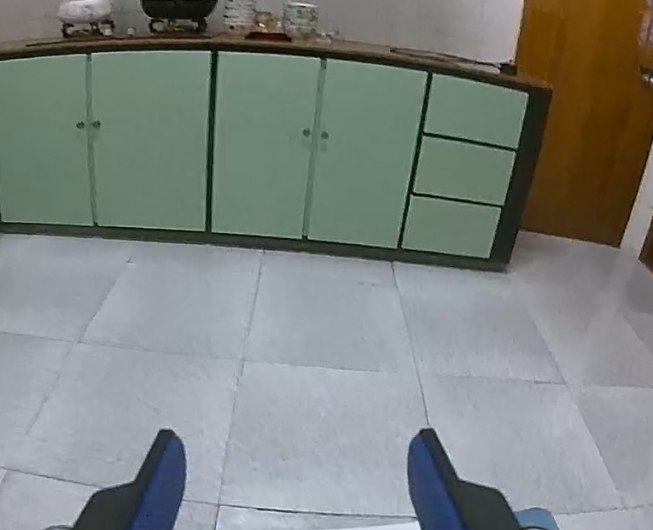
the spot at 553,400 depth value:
1.4 m.
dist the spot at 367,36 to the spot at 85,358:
1.7 m.
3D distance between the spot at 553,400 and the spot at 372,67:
1.2 m.
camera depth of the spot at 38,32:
2.1 m.
